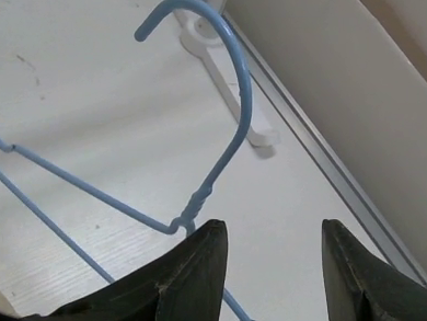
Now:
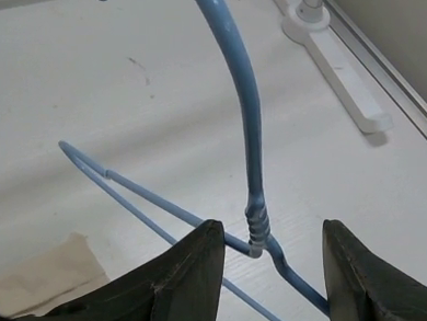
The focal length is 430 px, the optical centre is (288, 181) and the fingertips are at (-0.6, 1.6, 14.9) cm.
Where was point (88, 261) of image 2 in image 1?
out of view
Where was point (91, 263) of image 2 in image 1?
out of view
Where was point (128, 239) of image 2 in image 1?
[15, 243]
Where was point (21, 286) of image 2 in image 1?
out of view
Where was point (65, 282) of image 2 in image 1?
out of view
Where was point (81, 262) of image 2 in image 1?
out of view
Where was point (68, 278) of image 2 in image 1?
out of view
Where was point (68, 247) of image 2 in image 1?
out of view
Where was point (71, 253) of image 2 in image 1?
out of view
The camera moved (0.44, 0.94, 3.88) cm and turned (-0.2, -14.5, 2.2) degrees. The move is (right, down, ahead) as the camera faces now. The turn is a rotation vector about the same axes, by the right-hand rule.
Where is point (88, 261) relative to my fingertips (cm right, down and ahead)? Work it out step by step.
In image 1: out of view, so can't triangulate
Depth by eye ≈ 30.2 cm
Right of the camera ≈ -14.2 cm
Down from the camera ≈ 5.7 cm
From the fingertips = (right, down, depth) - fingertips = (-14.2, 5.7, 30.2) - (-0.6, 1.6, 14.9) = (-13.6, 4.1, 15.3) cm
Between the fingers? no
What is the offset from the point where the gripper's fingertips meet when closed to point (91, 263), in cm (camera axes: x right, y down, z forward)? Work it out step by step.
In image 1: out of view, so can't triangulate
Depth by eye ≈ 30.4 cm
Right of the camera ≈ -14.1 cm
Down from the camera ≈ 5.9 cm
From the fingertips = (right, down, depth) - fingertips = (-14.1, 5.9, 30.4) - (-0.6, 1.6, 14.9) = (-13.5, 4.3, 15.5) cm
Between the fingers? no
